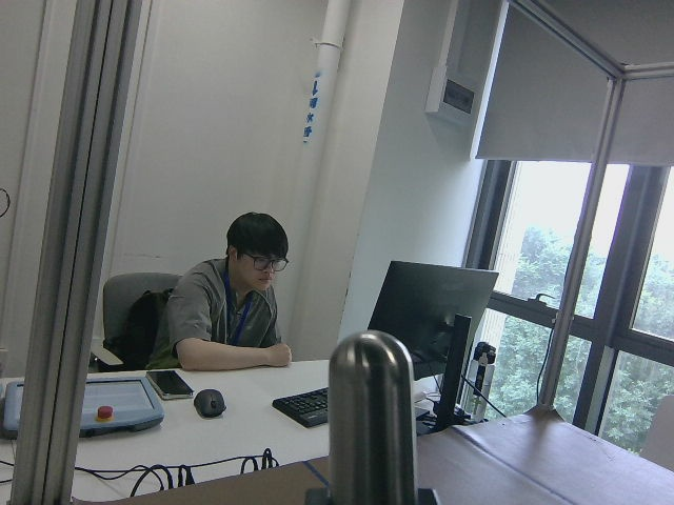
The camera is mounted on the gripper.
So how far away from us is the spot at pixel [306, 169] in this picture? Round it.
2.6m or so.
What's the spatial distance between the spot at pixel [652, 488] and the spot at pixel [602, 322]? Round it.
Straight line: 1.7m.
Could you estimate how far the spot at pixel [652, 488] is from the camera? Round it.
The spot at pixel [652, 488] sits about 1.0m away.
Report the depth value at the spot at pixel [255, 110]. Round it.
Depth: 2.8m.
